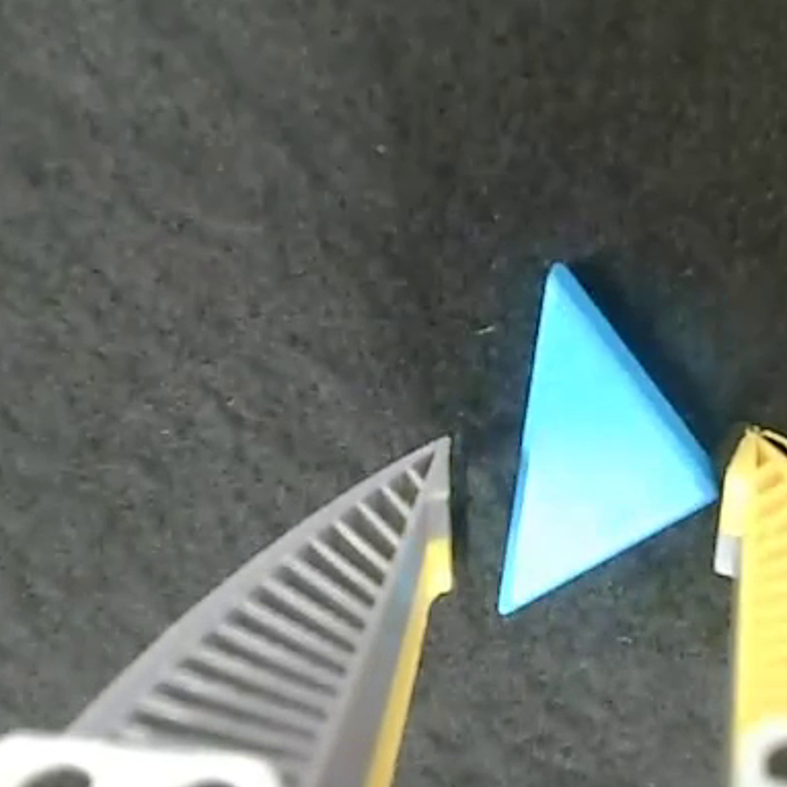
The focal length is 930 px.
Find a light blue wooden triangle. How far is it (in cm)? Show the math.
Location: (592, 442)
Edges: (520, 437), (709, 465)
Span in the image = √((709 − 520)² + (465 − 437)²) = 191 px
Physical span ≈ 2.3 cm
Distance from the camera = focal length × physical span / span in the image = 930 × 2.3 / 191 = 11.2 cm
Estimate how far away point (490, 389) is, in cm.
11.5
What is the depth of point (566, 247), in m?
0.109
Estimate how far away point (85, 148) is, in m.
0.118
